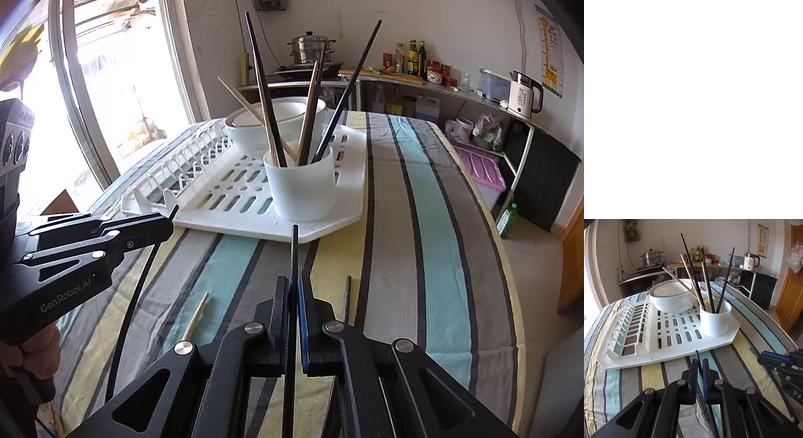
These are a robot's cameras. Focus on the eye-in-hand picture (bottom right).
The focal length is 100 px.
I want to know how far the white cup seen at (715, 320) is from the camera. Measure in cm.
19.1 centimeters.
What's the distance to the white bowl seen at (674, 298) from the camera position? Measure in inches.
8.9 inches.
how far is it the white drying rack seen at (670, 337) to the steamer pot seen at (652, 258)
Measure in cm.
120.6 centimeters.
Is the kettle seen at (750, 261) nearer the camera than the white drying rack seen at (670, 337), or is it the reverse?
The white drying rack.
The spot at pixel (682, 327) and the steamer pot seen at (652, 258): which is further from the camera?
The steamer pot seen at (652, 258).
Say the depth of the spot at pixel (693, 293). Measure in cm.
20.5 centimeters.
